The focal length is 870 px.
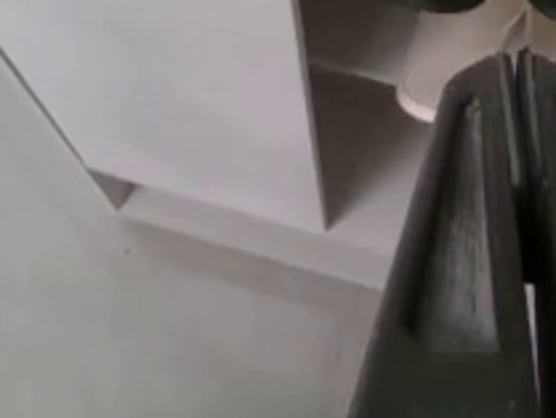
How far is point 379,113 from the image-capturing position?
99.5 centimetres

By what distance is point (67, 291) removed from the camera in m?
1.140

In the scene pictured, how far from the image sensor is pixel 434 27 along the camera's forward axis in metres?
0.747

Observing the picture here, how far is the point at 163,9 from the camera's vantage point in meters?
0.630

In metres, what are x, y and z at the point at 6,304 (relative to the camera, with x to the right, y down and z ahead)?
(-0.315, 0.110, 1.146)

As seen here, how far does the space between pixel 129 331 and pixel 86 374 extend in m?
0.065

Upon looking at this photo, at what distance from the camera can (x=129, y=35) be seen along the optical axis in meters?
0.683

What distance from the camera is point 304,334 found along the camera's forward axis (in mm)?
1086

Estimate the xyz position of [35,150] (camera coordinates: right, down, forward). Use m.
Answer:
(-0.300, -0.078, 1.194)

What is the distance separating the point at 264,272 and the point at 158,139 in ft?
0.985

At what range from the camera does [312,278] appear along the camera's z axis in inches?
43.52

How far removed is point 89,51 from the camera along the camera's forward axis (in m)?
0.731

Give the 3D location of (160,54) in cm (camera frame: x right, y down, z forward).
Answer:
(-8.7, -12.0, 69.5)

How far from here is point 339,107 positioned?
3.253 feet

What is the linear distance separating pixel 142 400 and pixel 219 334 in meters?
0.112
